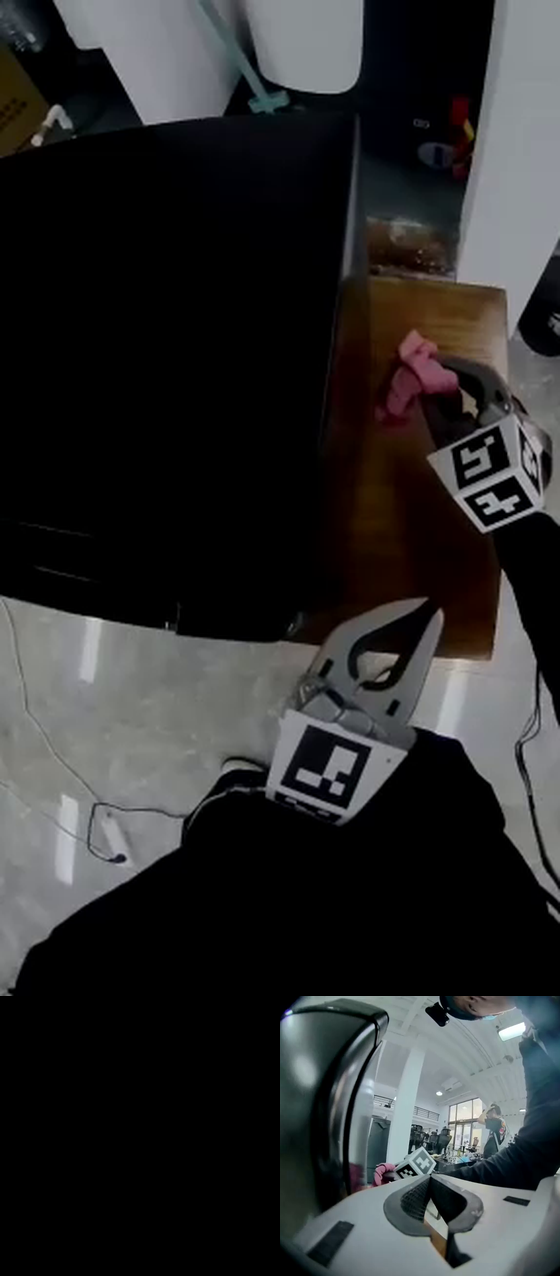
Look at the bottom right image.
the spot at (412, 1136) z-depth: 2.12 m.
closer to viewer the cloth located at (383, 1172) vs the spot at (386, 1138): The cloth located at (383, 1172).
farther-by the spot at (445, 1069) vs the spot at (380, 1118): 0.26 m.
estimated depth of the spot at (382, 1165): 0.27 m.
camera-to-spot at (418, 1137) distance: 2.14 m.
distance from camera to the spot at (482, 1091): 2.01 m.
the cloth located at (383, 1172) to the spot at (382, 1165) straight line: 0.03 m.
